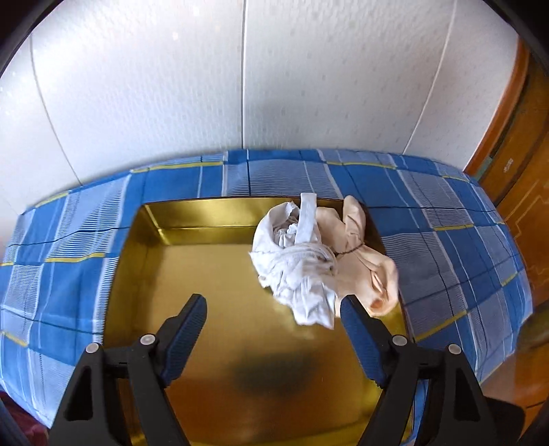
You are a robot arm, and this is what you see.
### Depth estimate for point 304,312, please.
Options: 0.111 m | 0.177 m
0.177 m

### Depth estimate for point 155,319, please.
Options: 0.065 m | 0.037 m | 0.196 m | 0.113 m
0.196 m

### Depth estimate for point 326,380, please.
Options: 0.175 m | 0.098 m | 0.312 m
0.175 m

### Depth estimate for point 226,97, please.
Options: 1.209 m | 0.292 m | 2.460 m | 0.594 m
0.292 m

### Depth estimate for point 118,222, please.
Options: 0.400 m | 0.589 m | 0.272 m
0.272 m

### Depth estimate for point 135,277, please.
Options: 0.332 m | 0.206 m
0.206 m

